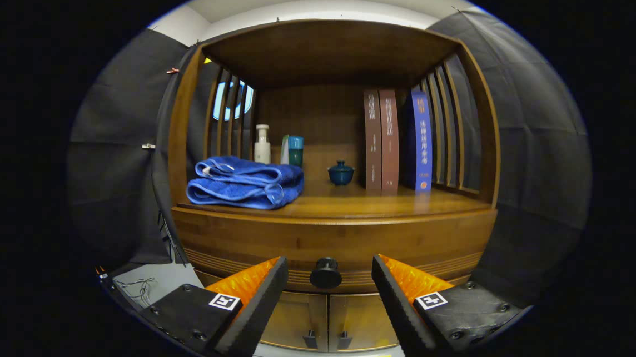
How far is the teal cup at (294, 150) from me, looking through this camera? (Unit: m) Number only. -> 0.437
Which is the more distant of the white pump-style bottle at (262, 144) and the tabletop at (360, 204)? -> white pump-style bottle
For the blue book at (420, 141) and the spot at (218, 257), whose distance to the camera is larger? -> blue book at (420, 141)
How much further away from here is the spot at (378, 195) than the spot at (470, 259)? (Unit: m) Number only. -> 0.146
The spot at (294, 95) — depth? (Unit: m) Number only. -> 0.544
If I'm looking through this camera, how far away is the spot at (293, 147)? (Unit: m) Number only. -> 0.436
